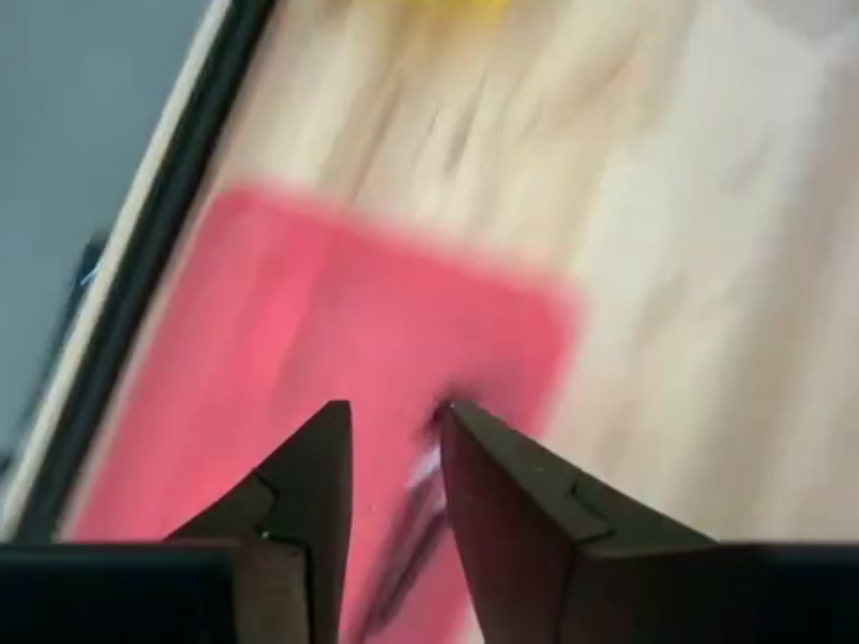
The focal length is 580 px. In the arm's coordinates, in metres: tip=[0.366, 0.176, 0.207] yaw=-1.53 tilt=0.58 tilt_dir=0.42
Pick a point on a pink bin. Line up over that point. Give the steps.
Pink bin: pixel (314, 340)
Going straight down, the gripper lands at: (463, 433)
Offset right in the image ≈ -0.085 m
Offset up in the image ≈ 0.055 m
Image right, in the arm's axes = (cos(yaw), sin(yaw)) = (cos(-1.53), sin(-1.53)) = (0.041, -0.999)
Image up, in the arm's axes = (-sin(yaw), cos(yaw)) = (0.999, 0.041)
Move = offset right * image right + offset up * image up = -0.085 * (0.041, -0.999) + 0.055 * (0.999, 0.041) = (0.051, 0.087) m
New position = tip + move = (0.366, 0.176) + (0.051, 0.087) = (0.417, 0.263) m
Length of the move = sqrt(0.051^2 + 0.087^2) = 0.101 m
Already lined up (within 0.02 m)? 0.101 >= 0.02, so no
